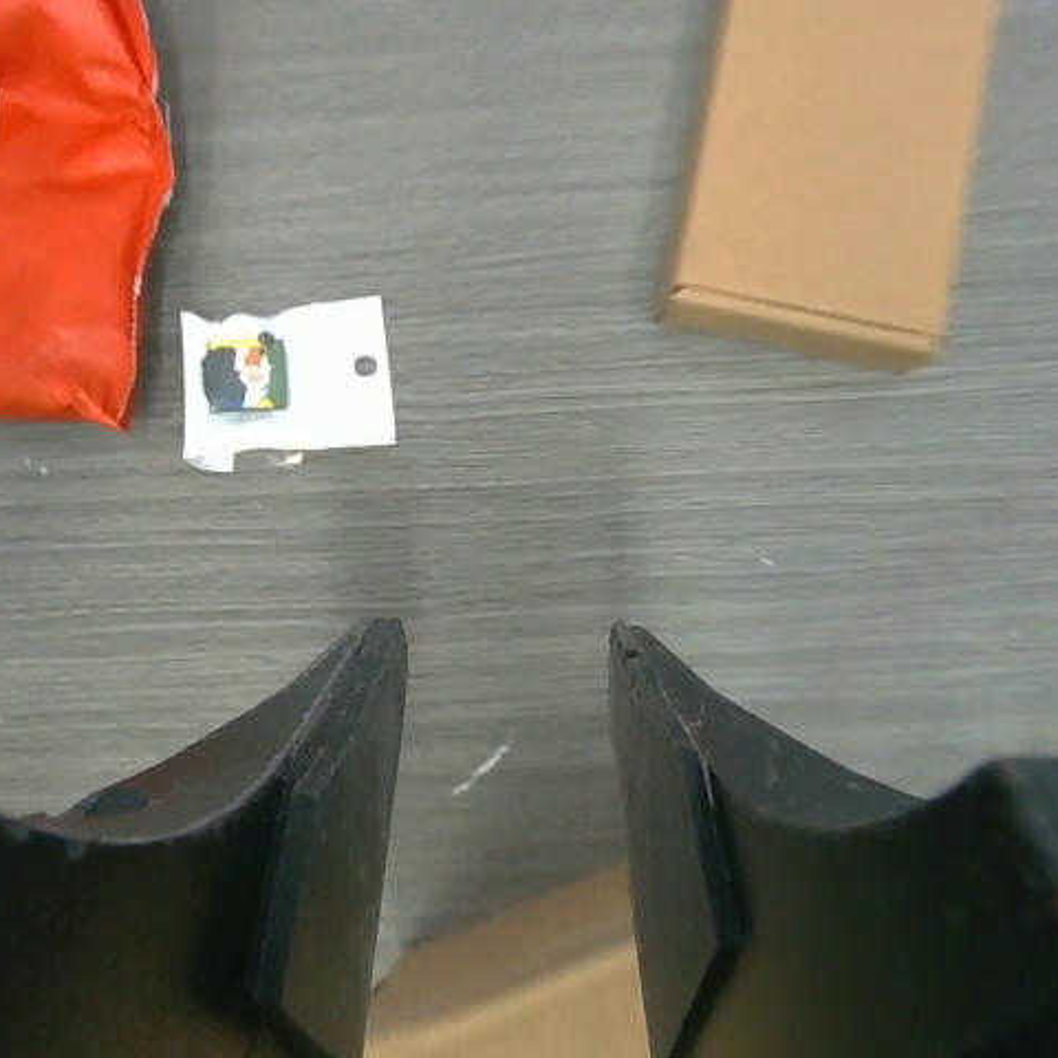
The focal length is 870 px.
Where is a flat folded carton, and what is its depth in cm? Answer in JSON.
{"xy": [832, 166], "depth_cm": 26.2}
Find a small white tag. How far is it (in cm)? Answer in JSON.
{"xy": [285, 386], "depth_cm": 27.9}
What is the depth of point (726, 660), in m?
0.275
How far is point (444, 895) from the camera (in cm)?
26.9
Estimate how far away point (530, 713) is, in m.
0.274
